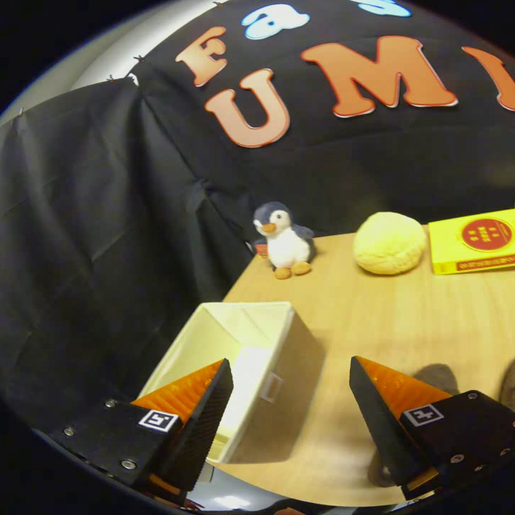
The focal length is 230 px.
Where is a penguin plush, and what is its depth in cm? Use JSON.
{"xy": [285, 239], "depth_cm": 62.3}
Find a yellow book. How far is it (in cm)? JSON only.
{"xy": [485, 244], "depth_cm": 37.1}
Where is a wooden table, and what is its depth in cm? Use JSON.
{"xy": [433, 322], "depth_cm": 35.8}
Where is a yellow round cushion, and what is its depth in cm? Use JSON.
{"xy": [390, 244], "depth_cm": 45.5}
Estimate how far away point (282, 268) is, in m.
0.656
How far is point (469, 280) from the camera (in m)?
0.383
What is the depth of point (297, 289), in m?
0.601
